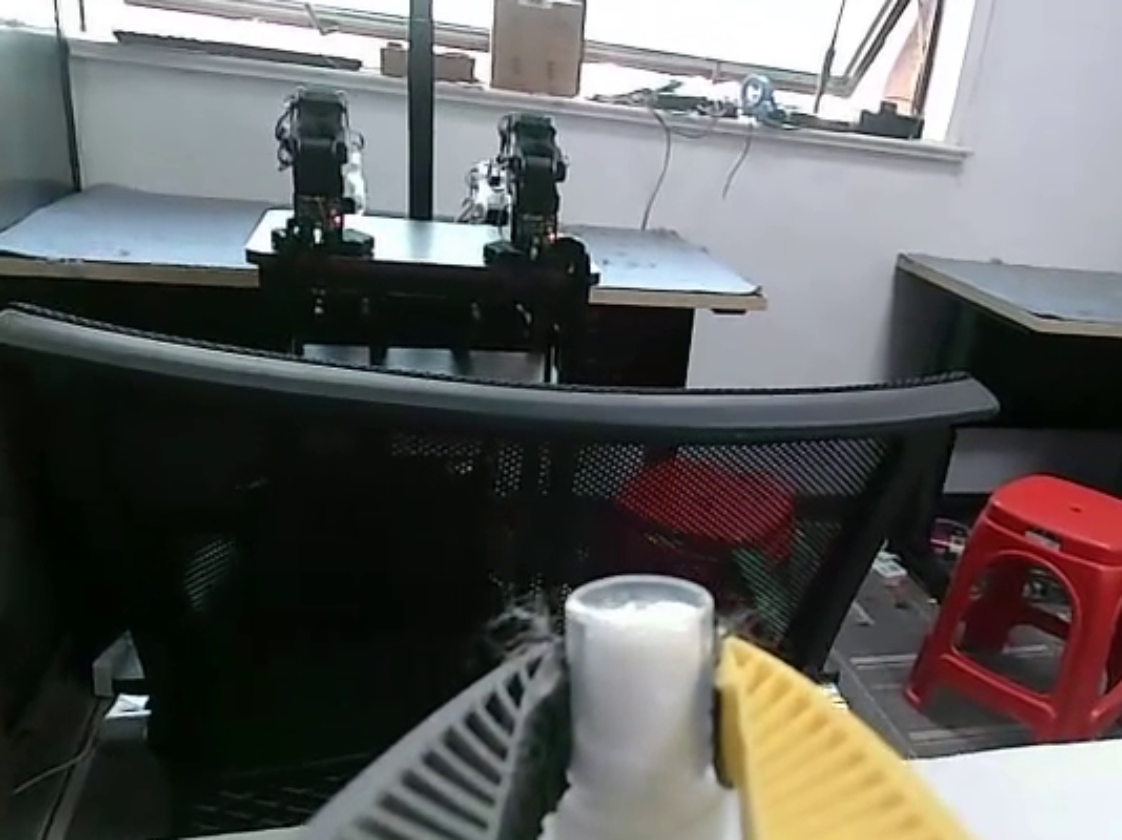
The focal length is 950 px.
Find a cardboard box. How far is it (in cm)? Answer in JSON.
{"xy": [538, 30], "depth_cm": 160.5}
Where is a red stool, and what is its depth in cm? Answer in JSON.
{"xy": [1095, 572], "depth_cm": 127.1}
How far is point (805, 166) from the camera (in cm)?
184.5
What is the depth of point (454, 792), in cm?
9.2
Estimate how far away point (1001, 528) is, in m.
1.35
